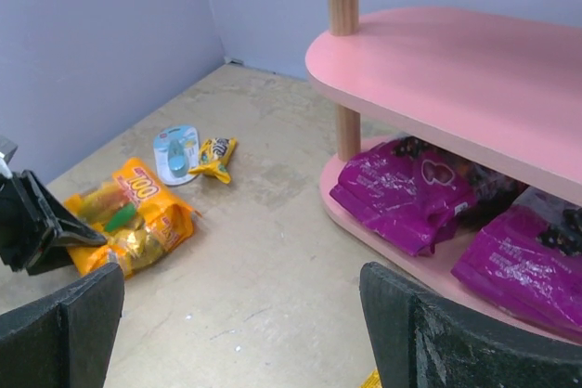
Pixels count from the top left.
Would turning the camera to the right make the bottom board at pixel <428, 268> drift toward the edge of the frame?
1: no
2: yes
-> 1
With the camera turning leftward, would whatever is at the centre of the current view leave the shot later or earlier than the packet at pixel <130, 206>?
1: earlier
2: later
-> 1
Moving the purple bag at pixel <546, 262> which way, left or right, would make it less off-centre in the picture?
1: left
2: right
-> 1
